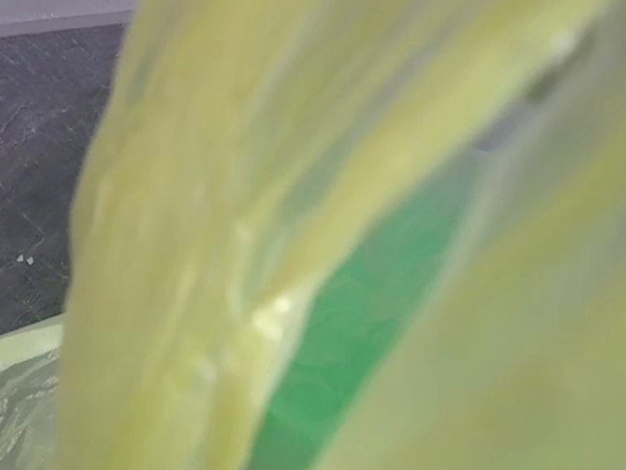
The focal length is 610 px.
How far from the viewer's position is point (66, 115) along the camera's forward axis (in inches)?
19.67

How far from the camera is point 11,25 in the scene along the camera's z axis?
51.4cm

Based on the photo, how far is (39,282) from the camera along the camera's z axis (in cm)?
40.0

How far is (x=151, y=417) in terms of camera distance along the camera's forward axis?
0.085 m

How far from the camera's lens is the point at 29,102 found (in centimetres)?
47.8
